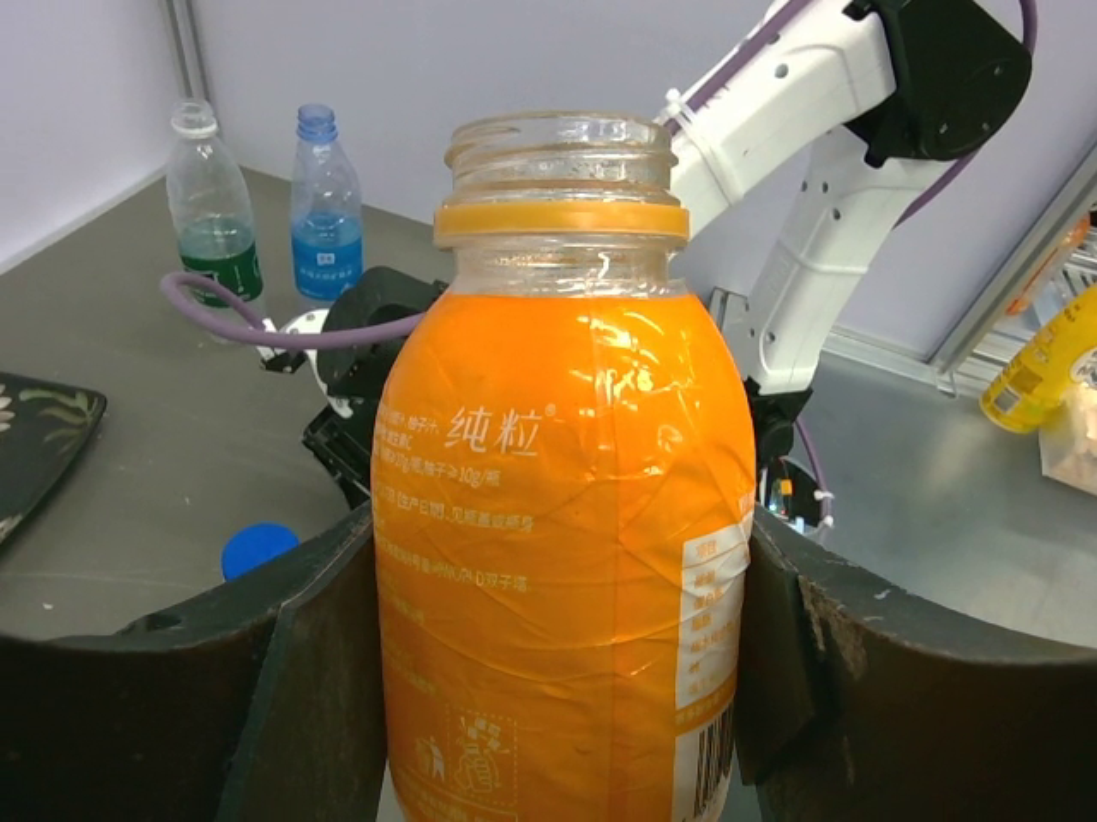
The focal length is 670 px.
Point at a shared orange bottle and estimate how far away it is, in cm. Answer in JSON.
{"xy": [566, 440], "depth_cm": 8.4}
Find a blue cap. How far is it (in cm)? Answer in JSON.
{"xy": [264, 540], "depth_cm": 26.6}
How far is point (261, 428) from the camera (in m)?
0.60
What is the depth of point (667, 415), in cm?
8.8
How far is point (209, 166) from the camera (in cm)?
54.0
